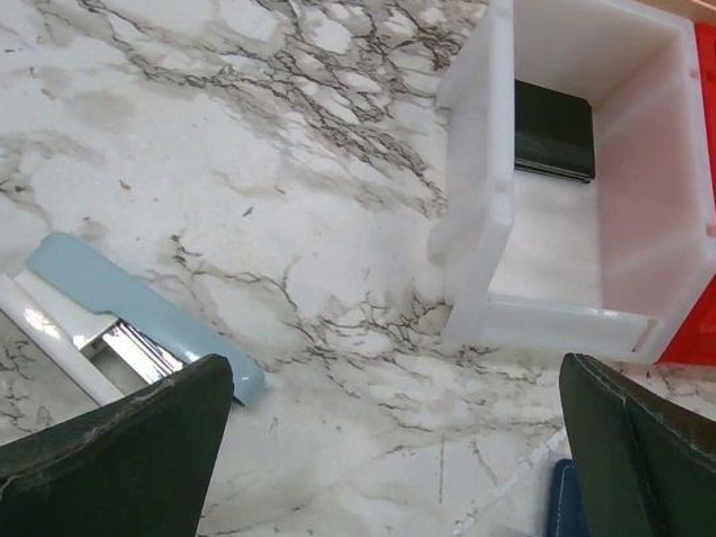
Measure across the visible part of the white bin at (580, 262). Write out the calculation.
Real span ≈ 13.1 cm
Opposite edges: (448, 159), (709, 175)
Apparent span = sqrt((709 - 448)^2 + (175 - 159)^2) = 261 px
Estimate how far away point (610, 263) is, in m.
0.328
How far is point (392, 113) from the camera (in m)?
0.318
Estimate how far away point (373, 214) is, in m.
0.298
